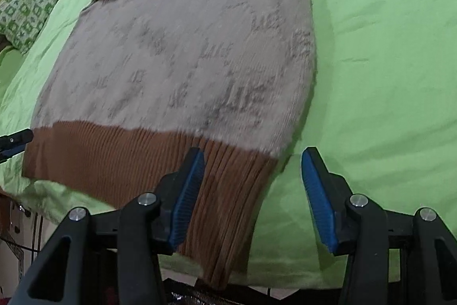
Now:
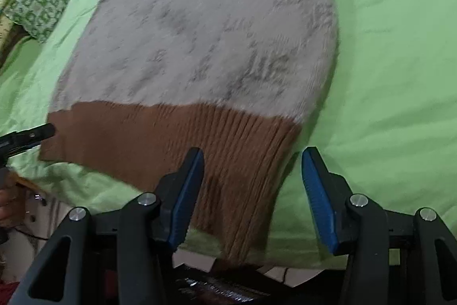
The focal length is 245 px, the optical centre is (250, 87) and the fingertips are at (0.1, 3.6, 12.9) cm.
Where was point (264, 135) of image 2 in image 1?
[241, 167]
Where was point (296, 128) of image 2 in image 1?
[272, 161]
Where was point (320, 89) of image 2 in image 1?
[296, 122]
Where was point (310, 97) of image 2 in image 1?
[286, 131]
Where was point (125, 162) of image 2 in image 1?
[106, 184]
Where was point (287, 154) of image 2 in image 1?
[263, 187]
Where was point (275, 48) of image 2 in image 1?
[252, 77]
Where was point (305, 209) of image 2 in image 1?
[284, 235]
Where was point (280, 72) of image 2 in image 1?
[257, 103]
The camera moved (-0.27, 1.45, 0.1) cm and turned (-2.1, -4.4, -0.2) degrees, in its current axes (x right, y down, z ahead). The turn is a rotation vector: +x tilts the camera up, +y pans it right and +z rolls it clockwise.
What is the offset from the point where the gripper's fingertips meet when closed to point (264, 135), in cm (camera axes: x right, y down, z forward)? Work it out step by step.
In image 1: (241, 167)
Lens distortion: too large to triangulate
Depth by eye ≈ 13.8 cm
Right of the camera = (x - centre x) × depth / focal length = (264 - 250) × 13.8 / 245 = 0.8 cm
Down from the camera = (y - centre y) × depth / focal length = (135 - 87) × 13.8 / 245 = 2.7 cm
From the fingertips = (right, down, depth) - fingertips = (0.8, 2.7, 13.8) - (0.1, 3.6, 12.9) = (0.7, -0.9, 0.9) cm
Between the fingers? maybe
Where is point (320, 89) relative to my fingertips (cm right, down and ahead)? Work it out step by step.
In image 1: (296, 122)
Lens distortion: small
With the camera's turn undone = (296, 122) rotated by (2.1, 4.4, 0.2) degrees = (315, 114)
Disparity in y = 114 - 89 = 25 px
Pixels from centre = 114 - 87 = 27 px
Depth = (focal length × move down - pixels from centre × move ahead) / disparity = (245 × 1.45 - 27 × 0.1) / 25 = (355.25 - 2.7) / 25 = 352.55 / 25 = 14.1 cm
Right of the camera = (x - centre x) × depth / focal length = (320 - 250) × 14.1 / 245 = 4.0 cm
Down from the camera = (y - centre y) × depth / focal length = (89 - 87) × 14.1 / 245 = 0.1 cm
From the fingertips = (right, down, depth) - fingertips = (4.0, 0.1, 14.1) - (0.1, 3.6, 12.9) = (3.9, -3.5, 1.2) cm
Between the fingers? no
